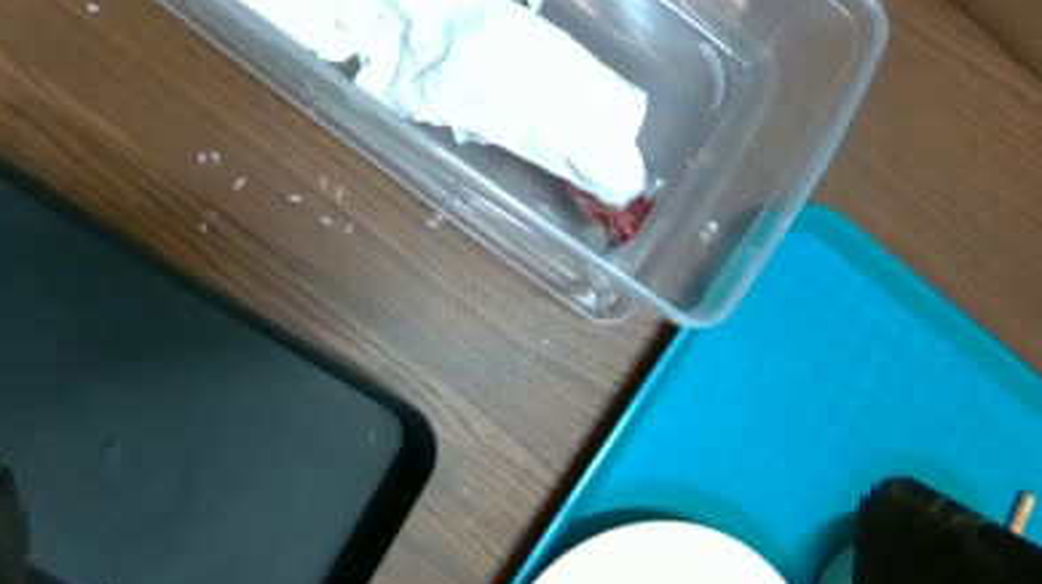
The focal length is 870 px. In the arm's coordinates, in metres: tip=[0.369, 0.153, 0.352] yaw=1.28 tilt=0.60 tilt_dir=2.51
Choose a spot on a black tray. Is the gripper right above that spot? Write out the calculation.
Black tray: at (9, 344)
Where the gripper would land: (288, 339)
Error right in the image ≈ -0.132 m
Error up in the image ≈ -0.003 m
Image right, in the arm's axes = (cos(yaw), sin(yaw)) = (cos(1.28), sin(1.28)) = (0.287, 0.958)
Image up, in the arm's axes = (-sin(yaw), cos(yaw)) = (-0.958, 0.287)
Move = error right × image right + error up × image up = -0.132 × (0.287, 0.958) + (-0.003) × (-0.958, 0.287) = (-0.035, -0.127) m
New position = tip + move = (0.369, 0.153) + (-0.035, -0.127) = (0.334, 0.026) m
Length of the move = √((-0.035)² + (-0.127)²) = 0.132 m
Lined up (within 0.02 m)? 0.132 ≥ 0.02, so no
